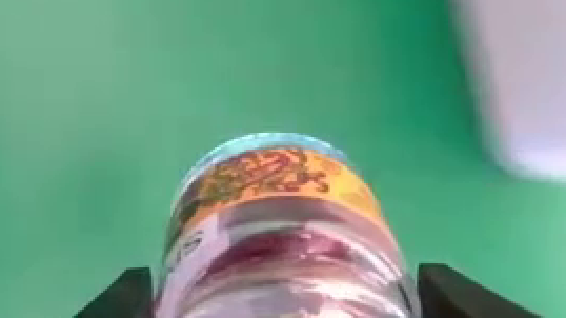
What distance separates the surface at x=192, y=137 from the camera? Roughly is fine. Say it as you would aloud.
Twenty centimetres
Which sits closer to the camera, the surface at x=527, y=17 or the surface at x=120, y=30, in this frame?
The surface at x=120, y=30
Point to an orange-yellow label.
x=280, y=180
